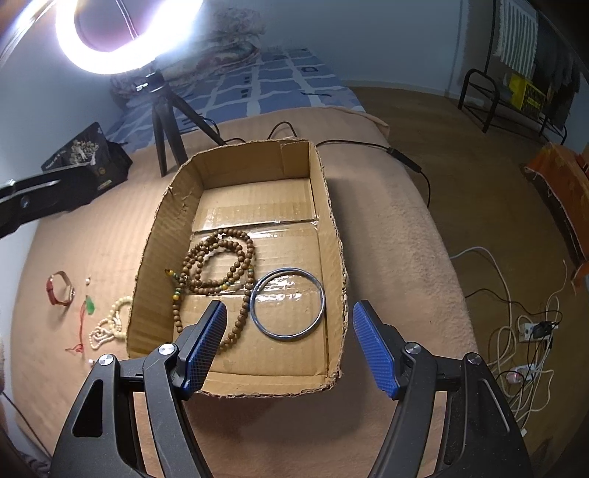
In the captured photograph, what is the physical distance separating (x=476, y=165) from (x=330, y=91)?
82.2 cm

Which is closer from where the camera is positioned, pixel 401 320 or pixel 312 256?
pixel 401 320

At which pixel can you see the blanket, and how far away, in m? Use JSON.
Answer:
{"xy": [387, 227], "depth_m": 0.252}

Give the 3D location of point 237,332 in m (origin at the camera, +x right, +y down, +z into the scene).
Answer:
(-0.048, 0.082, 0.195)

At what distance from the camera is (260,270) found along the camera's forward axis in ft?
0.757

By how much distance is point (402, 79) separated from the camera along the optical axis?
3.857 ft

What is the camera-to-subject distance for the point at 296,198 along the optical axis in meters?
0.276

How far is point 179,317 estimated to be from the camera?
0.677 ft

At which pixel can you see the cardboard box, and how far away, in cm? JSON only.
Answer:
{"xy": [333, 234], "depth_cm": 18.2}

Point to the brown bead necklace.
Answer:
(218, 272)

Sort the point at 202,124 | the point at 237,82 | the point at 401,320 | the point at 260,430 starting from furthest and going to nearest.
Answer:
1. the point at 237,82
2. the point at 202,124
3. the point at 401,320
4. the point at 260,430

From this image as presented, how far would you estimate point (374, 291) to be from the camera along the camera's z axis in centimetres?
21.2

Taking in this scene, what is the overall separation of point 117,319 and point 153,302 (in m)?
0.102

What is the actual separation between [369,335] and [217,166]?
276 millimetres

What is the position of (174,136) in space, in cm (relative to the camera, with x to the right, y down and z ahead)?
(-16.2, -15.2, 26.2)

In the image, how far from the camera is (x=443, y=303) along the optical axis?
0.643 feet

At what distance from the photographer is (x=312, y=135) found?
14.25 inches

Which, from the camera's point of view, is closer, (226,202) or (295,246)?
(295,246)

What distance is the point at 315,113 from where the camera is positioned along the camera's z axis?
411 mm

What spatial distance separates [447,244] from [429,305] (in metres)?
0.508
